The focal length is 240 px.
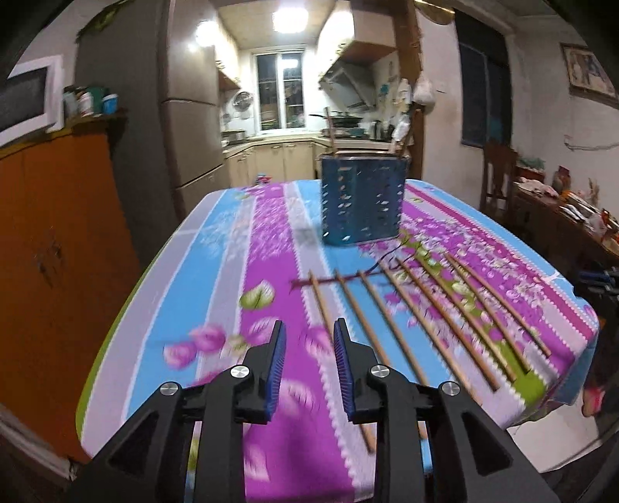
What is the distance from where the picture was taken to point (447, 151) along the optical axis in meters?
1.41

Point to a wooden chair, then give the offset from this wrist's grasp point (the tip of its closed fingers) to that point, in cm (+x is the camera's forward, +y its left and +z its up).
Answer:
[499, 174], offset (132.3, -164.8, 80.7)

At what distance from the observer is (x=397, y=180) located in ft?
1.11

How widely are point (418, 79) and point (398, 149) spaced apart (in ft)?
1.85

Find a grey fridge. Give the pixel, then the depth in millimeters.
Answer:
(190, 127), 780 millimeters

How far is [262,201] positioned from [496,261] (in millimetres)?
556

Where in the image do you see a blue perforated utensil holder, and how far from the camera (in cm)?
[364, 201], 34.4 cm

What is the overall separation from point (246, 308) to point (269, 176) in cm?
312.0

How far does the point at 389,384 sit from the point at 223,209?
582mm

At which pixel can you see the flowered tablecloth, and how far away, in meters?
[232,251], 0.384 meters

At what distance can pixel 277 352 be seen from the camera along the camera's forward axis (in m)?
0.10

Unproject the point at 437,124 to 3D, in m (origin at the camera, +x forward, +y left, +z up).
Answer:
(1.295, -0.910, 0.984)

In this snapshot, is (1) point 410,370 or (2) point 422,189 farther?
(2) point 422,189

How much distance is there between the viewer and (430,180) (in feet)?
4.97

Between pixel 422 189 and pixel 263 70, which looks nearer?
pixel 422 189

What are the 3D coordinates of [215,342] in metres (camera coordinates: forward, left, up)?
(0.226, 0.097, -0.082)

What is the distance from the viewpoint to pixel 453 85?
112.6cm

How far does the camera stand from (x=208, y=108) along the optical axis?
0.92m

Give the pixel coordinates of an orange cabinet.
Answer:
(58,251)

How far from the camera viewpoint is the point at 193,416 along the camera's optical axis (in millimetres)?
61

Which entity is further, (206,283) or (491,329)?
(206,283)

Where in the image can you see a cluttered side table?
(573, 209)

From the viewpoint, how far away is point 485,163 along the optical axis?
1.45 m
